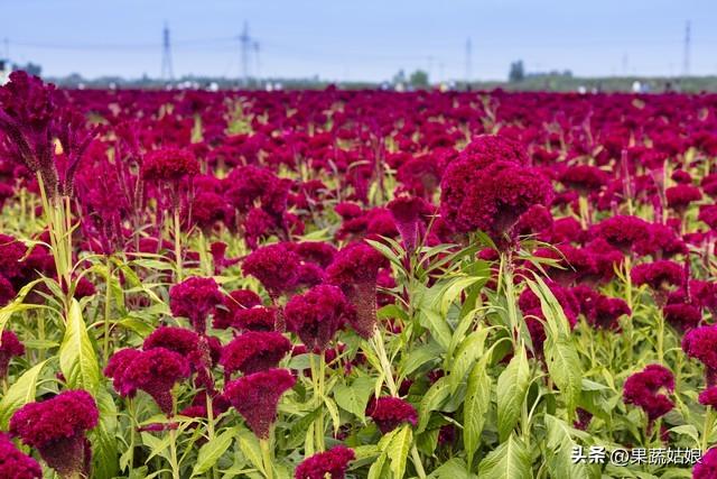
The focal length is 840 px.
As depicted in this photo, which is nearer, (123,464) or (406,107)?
(123,464)

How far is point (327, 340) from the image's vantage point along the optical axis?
2490mm

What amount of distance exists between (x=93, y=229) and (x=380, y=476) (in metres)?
2.06

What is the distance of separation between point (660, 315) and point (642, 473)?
1.11 metres

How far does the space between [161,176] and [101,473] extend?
1.19m

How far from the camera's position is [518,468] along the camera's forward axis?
2.46 metres

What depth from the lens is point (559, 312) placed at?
2.53 m

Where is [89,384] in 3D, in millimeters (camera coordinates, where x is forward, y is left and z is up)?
(2592, 836, -448)

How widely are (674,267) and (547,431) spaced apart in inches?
55.8

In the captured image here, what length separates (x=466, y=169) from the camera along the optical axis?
2586 millimetres

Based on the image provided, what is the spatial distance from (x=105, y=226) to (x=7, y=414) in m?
1.10

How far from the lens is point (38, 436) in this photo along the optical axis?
197cm

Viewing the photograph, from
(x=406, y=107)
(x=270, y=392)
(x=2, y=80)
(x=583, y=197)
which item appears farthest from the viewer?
(x=406, y=107)

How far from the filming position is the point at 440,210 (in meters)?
2.68

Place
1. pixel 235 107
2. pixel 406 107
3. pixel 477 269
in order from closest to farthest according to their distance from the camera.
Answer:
pixel 477 269
pixel 406 107
pixel 235 107

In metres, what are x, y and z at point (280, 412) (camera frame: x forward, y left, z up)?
(2.96, 0.28, -0.61)

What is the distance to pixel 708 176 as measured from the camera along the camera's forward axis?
6.32 meters

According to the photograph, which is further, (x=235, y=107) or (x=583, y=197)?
(x=235, y=107)

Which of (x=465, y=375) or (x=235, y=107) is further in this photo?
(x=235, y=107)

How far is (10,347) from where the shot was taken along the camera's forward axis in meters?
2.84

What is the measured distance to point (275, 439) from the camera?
2877 millimetres

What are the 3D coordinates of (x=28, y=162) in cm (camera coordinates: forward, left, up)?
(276, 109, 26)

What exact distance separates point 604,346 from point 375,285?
93.8 inches
